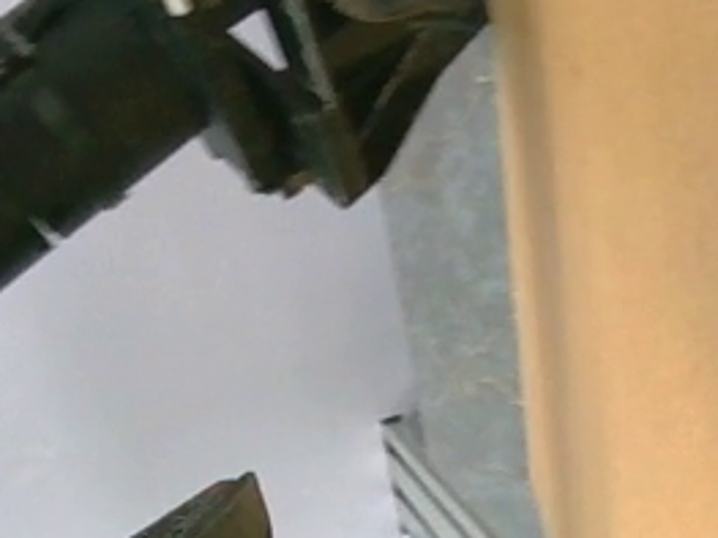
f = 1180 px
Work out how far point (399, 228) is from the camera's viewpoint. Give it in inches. Close to 22.7 in.
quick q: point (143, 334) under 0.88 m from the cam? Yes.
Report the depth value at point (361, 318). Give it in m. 0.714 m.
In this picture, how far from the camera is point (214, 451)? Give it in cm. 70.6 cm, roughly.
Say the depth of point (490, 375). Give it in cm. Maybe 49.8 cm.
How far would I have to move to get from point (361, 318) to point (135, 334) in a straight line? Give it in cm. Around 12.9 cm, point to point.
